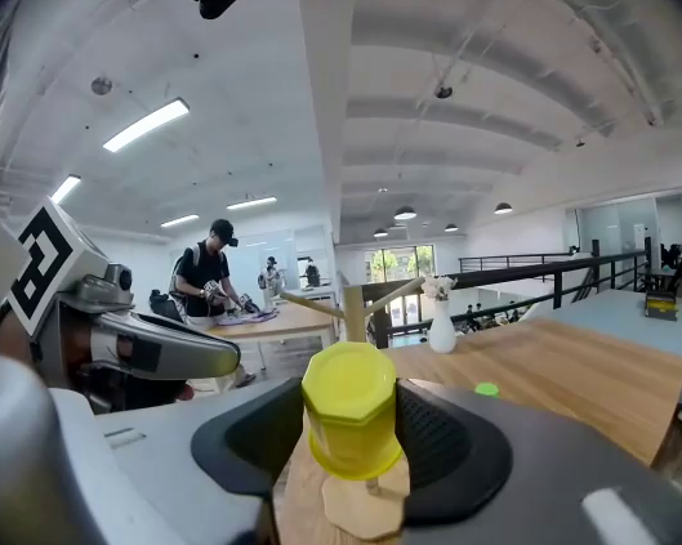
distance pixel (457, 170) and the yellow cup at pixel (351, 412)
Roughly is fine.
Roughly 6.4 m.
What's the range from the camera to pixel (457, 170)? Roughly is fine.
Roughly 4.7 m.
Nearer to camera: pixel (347, 202), or the yellow cup at pixel (351, 412)?
The yellow cup at pixel (351, 412) is nearer the lens.
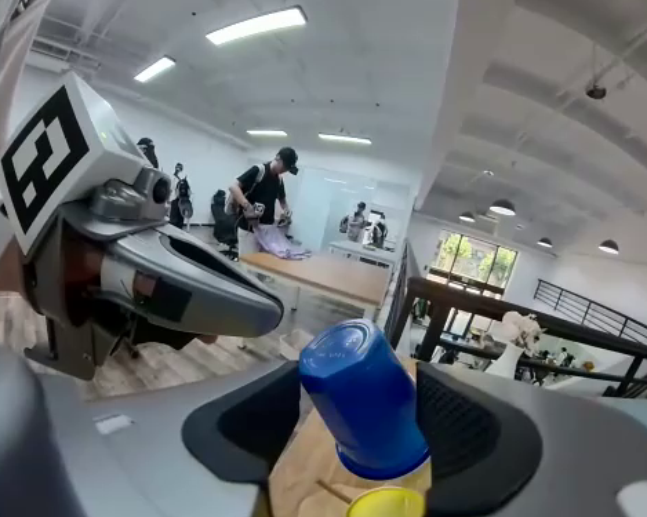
distance pixel (289, 317) and the blue cup at pixel (357, 396)
Roughly is fine.
Roughly 2.4 m.
What's the range from the camera to pixel (348, 277)? Roughly is fine.
Roughly 1.5 m.
Nearer to camera: pixel (367, 157), or the blue cup at pixel (357, 396)?
The blue cup at pixel (357, 396) is nearer the lens.
